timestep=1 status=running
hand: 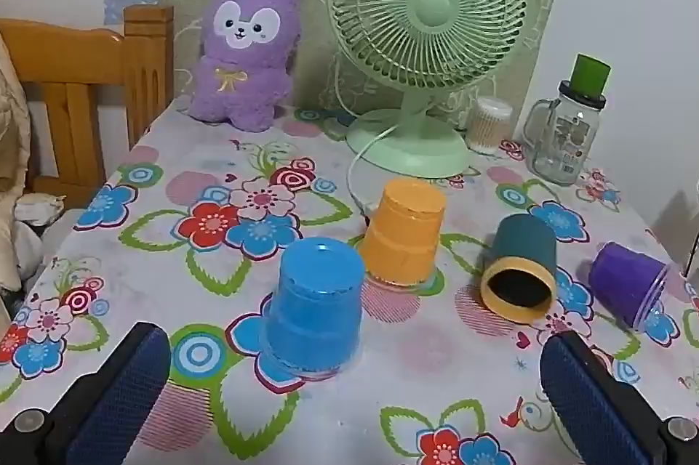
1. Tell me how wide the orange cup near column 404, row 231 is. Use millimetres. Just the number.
61
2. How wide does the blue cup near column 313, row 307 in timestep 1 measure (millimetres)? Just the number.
63
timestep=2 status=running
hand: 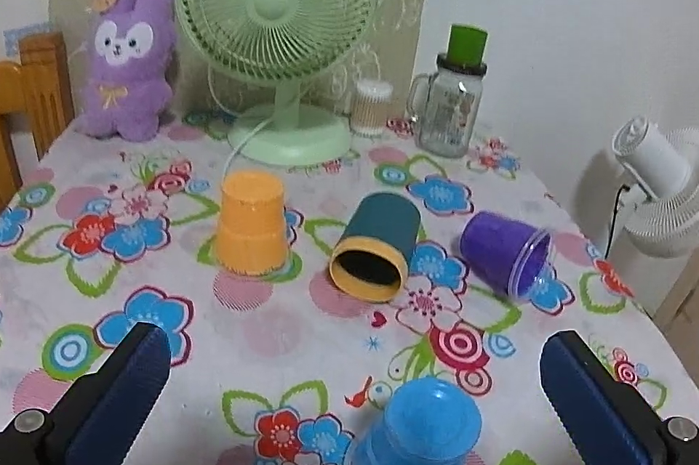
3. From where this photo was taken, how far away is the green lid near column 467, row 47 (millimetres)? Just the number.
571
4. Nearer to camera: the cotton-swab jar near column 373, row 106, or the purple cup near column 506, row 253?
purple cup
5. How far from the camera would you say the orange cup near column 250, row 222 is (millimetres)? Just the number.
367
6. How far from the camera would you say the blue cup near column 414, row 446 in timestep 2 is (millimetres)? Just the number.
198
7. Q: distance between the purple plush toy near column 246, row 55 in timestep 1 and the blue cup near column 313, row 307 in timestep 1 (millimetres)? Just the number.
393
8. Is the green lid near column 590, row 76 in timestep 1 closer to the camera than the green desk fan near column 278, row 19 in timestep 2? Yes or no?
No.
